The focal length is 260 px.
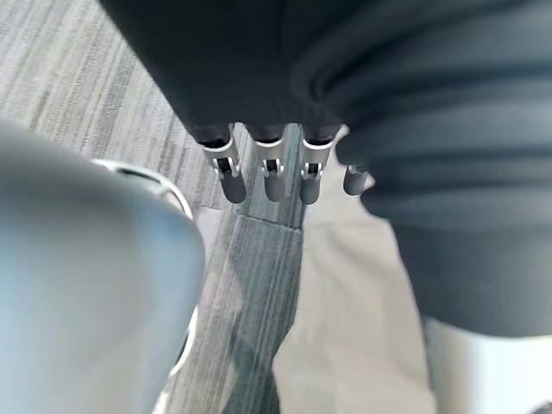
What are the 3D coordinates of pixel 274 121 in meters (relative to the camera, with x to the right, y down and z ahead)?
(-0.003, -0.032, 0.089)

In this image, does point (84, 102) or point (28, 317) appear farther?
point (84, 102)

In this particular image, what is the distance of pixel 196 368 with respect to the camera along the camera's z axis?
49.2 cm

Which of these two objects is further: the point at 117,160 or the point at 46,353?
the point at 117,160

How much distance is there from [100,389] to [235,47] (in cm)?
15.6

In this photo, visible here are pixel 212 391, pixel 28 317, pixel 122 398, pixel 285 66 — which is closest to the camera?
pixel 285 66

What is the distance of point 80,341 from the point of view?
0.379 feet

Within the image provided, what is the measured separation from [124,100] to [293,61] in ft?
1.965

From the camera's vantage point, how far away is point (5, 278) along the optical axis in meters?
0.096

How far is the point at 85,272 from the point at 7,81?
2.026ft

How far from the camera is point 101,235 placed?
5.51 inches

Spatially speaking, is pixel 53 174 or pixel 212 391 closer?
pixel 53 174

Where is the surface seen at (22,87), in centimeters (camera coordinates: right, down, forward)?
(-49.0, -24.0, 48.4)

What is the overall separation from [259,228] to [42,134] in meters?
0.438

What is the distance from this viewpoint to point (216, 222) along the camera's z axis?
53.7cm

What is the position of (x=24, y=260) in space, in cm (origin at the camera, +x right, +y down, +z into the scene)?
(-10.3, 1.8, 10.3)

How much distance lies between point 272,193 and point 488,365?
0.145m

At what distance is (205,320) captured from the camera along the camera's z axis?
0.507 meters

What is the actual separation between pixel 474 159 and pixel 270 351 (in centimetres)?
56.9

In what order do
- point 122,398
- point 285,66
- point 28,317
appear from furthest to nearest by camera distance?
point 122,398
point 28,317
point 285,66

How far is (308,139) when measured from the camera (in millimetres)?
129

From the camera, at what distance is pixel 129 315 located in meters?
0.145

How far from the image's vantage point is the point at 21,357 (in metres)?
0.093
